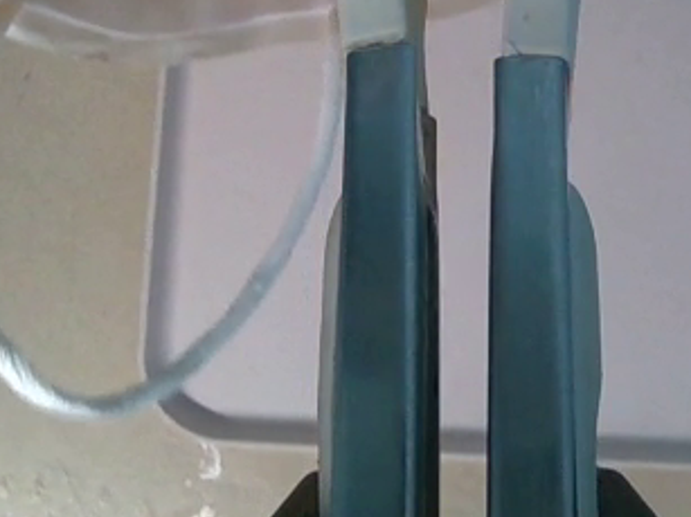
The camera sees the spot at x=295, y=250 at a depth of 0.354 m.
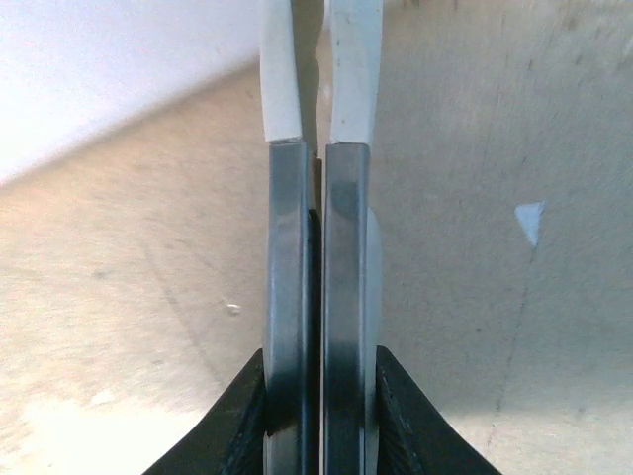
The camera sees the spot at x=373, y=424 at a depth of 0.077 m.
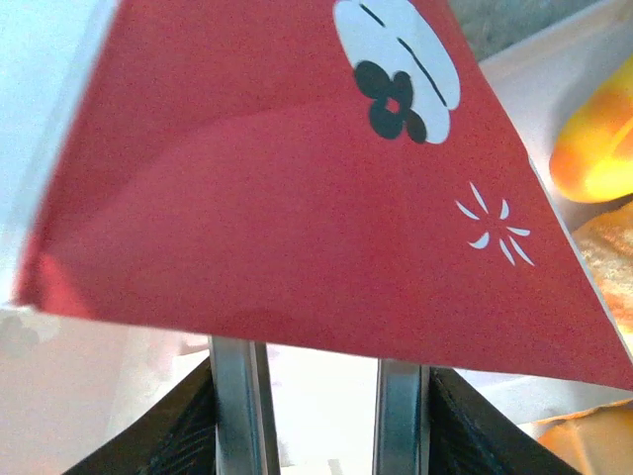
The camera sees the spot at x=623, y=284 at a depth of 0.150 m.
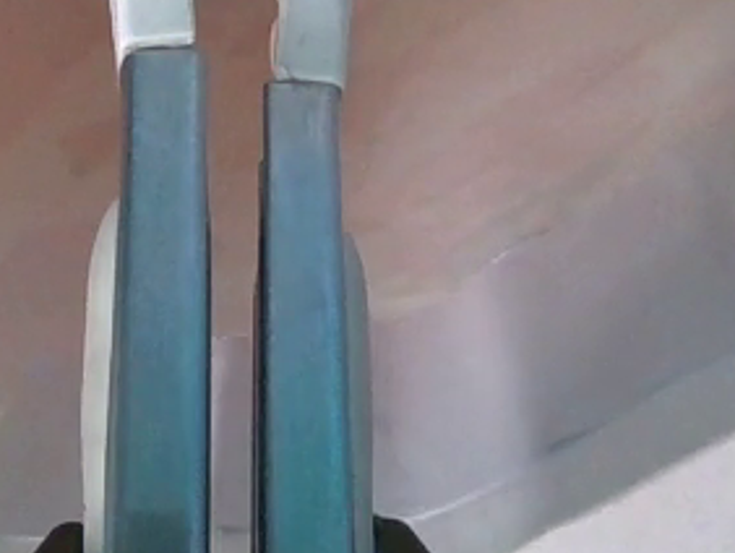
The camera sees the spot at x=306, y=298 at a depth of 0.082 m.
